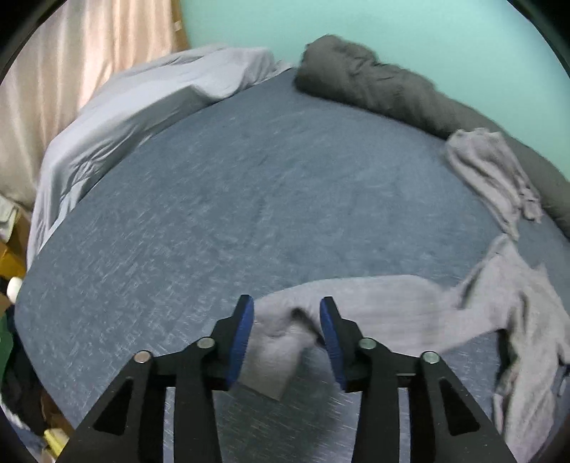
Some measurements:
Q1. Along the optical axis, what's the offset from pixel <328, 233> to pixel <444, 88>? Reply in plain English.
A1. The extra depth of pixel <444, 88> over pixel <328, 233> is 32.8cm.

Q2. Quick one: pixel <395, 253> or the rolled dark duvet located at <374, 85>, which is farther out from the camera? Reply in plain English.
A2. From the camera's viewpoint, the farther of the rolled dark duvet located at <374, 85> and pixel <395, 253> is the rolled dark duvet located at <374, 85>.

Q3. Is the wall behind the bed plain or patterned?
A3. Plain

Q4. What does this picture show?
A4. A black robot gripper is held over a bed with a blue-grey cover, with crumpled grey cloths lying on it and a long dark grey bundle along its far edge.

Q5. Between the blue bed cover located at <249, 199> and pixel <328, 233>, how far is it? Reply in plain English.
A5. A straight line from pixel <328, 233> to the blue bed cover located at <249, 199> would be 11.4cm long.

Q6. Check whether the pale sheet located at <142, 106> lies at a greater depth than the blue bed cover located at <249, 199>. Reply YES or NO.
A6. YES.

